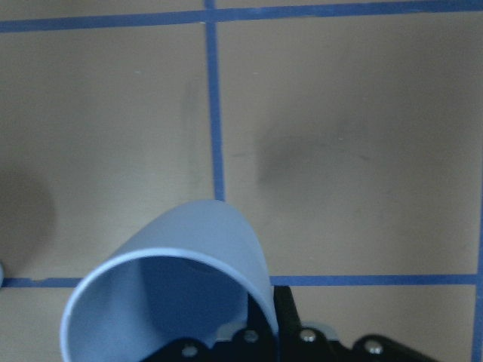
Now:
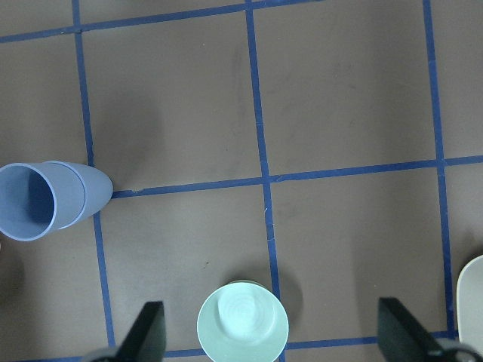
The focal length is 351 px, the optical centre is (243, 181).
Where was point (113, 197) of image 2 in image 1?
[5, 287]
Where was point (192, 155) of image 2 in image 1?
[117, 239]
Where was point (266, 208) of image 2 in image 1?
hidden
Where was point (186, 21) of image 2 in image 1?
[110, 34]
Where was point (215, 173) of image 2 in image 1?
hidden
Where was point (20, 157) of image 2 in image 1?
out of view
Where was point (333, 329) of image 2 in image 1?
out of view
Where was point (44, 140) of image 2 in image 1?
out of view
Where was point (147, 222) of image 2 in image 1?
[53, 325]
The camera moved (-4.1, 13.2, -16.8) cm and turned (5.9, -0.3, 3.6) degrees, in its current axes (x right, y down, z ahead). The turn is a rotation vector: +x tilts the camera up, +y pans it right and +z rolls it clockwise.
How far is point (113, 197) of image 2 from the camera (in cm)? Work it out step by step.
Match in image 1: (5, 287)
Lens distortion: small
Without the rotation = (5, 287) rotated by (-5.9, 0.3, -3.6) degrees = (7, 343)
Shift in y = 343 - 197 = 146 px
Pixels from centre = 343 - 181 = 162 px
Depth = (focal length * move down - pixels from centre * move ahead) / shift = (351 * 13.2 - 162 * (-16.8)) / 146 = (4633.2 - (-2721.6)) / 146 = 7354.8 / 146 = 50.4 cm
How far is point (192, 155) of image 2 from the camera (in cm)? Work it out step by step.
Match in image 1: (117, 239)
Lens distortion: small
Without the rotation = (117, 239) rotated by (-5.9, 0.3, -3.6) degrees = (121, 285)
Shift in y = 285 - 155 = 130 px
Pixels from centre = 285 - 181 = 104 px
Depth = (focal length * move down - pixels from centre * move ahead) / shift = (351 * 13.2 - 104 * (-16.8)) / 130 = (4633.2 - (-1747.2)) / 130 = 6380.4 / 130 = 49.1 cm
